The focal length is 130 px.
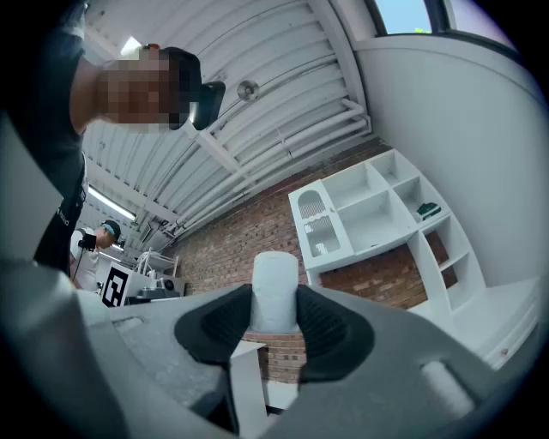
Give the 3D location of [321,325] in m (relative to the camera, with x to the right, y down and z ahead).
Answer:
(0.030, 0.070, 0.070)

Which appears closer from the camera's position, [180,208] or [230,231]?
[230,231]

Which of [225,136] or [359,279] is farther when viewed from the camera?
[225,136]

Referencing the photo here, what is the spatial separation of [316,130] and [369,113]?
85.0 cm

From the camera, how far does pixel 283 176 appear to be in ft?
6.014

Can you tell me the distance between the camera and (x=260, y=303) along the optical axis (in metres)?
0.098

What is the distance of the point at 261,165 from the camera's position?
1723 mm

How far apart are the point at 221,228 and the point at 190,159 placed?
126.2 centimetres

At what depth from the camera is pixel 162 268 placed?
8.680 ft

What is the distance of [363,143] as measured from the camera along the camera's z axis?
1.430 meters

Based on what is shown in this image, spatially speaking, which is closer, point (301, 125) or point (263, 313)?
point (263, 313)

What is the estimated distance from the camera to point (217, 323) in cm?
6.2

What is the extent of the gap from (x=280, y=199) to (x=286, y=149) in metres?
0.645

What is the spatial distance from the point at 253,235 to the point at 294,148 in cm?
122.9

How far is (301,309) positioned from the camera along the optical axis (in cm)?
9.6

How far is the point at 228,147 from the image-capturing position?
1729 millimetres

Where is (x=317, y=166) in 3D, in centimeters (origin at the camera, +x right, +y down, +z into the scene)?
(55.8, -71.6, 164.3)

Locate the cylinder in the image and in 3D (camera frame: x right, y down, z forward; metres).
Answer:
(275, 290), at (-0.001, 0.059, 0.101)
